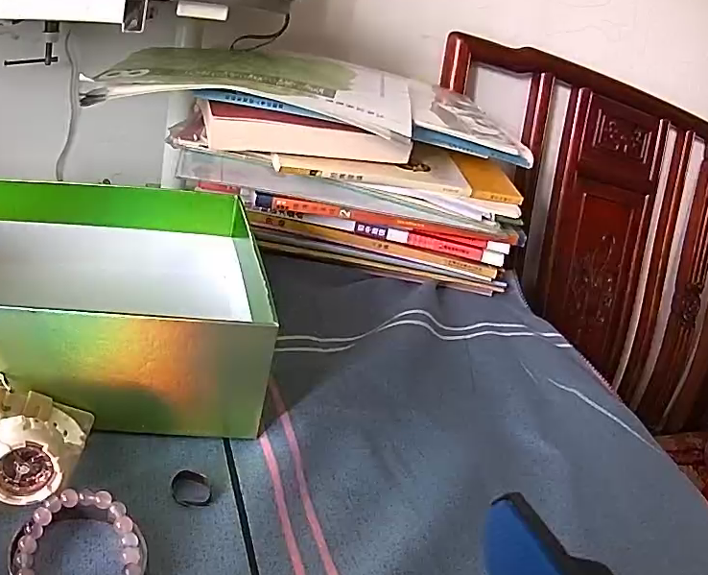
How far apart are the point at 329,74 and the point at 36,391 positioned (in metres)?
0.375

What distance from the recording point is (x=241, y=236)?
419 millimetres

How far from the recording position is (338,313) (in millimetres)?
446

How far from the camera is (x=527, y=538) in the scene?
0.091 m

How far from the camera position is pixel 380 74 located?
56.0 cm

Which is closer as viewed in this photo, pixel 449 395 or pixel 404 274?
pixel 449 395

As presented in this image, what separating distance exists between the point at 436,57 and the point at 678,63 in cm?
46.3

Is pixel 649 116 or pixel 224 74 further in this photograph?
pixel 649 116

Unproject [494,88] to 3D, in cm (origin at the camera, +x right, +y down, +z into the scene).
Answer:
(19.8, -26.8, 75.8)

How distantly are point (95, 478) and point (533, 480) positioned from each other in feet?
0.808

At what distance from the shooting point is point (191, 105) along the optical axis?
584 mm

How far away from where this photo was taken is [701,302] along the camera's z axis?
1.005 meters

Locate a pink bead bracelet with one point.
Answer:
(81, 551)

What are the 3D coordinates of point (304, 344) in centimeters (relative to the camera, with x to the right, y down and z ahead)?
(-3.4, 3.9, 40.2)

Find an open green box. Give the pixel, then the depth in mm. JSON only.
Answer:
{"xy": [26, 353], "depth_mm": 247}

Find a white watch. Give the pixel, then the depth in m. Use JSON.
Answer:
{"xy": [8, 444], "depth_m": 0.200}

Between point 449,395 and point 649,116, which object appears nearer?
point 449,395

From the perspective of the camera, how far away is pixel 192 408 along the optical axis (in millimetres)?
285

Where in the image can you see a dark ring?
(190, 489)

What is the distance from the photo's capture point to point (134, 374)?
0.268 meters

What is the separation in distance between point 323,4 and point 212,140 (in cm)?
32.2
